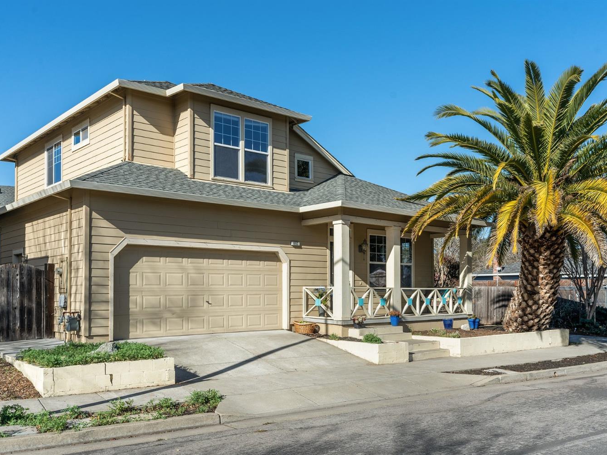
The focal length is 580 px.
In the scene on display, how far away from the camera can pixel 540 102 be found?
16.1 meters

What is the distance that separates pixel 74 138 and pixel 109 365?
406 inches

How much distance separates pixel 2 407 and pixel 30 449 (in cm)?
155

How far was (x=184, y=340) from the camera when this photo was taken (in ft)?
44.9

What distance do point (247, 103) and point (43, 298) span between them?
7352 millimetres

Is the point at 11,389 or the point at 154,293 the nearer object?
the point at 11,389

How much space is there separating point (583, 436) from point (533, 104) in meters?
11.2

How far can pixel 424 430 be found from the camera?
25.6 feet

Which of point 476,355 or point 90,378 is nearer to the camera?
point 90,378

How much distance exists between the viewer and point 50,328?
46.3ft

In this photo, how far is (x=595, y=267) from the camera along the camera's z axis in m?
22.9

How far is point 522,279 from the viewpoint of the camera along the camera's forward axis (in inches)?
677

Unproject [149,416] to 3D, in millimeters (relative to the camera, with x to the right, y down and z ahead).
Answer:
(-2194, 2684, 8314)

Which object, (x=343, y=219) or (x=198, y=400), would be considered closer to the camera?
(x=198, y=400)

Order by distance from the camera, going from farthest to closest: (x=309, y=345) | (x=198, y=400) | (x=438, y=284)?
(x=438, y=284) > (x=309, y=345) > (x=198, y=400)

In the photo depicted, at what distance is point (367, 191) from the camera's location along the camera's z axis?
18.4 m

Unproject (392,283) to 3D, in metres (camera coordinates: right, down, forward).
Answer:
(2.61, 1.64, 17.23)

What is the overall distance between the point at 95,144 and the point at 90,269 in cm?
535

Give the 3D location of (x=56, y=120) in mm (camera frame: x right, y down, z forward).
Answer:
(-7681, -3319, 18194)

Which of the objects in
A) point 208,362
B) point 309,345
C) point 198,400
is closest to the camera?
point 198,400

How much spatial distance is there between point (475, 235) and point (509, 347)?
840 centimetres

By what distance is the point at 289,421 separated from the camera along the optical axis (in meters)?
8.66

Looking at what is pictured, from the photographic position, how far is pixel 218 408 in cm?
905
